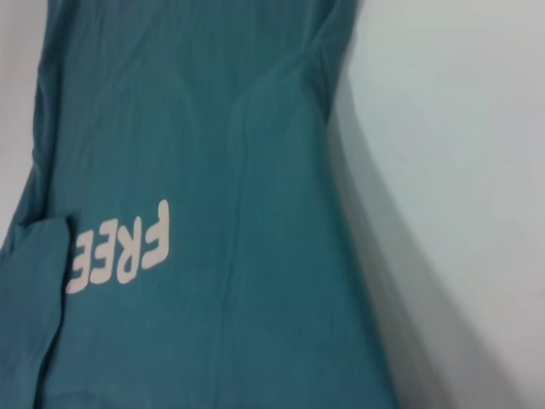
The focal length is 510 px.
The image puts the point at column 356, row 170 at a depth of 27.4 centimeters.
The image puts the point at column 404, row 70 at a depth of 25.9 centimeters.
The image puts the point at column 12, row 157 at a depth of 70.5 centimeters.
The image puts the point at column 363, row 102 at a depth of 27.6 centimeters.
